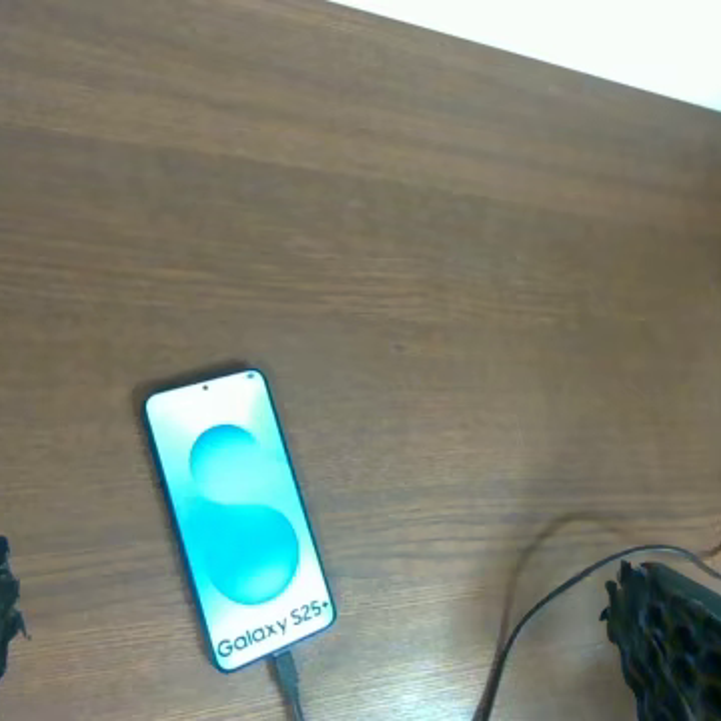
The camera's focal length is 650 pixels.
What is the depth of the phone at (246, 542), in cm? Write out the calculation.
Actual span: about 15.7 cm
Opposite edges: (198, 383), (279, 649)
Span in the image = sqrt((279 - 198)^2 + (649 - 383)^2) = 278 px
Depth = focal length * actual span / span in the image = 650 * 15.7 / 278 = 36.7 cm
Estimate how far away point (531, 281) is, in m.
0.517
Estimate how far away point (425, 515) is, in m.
0.428
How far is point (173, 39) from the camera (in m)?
0.431
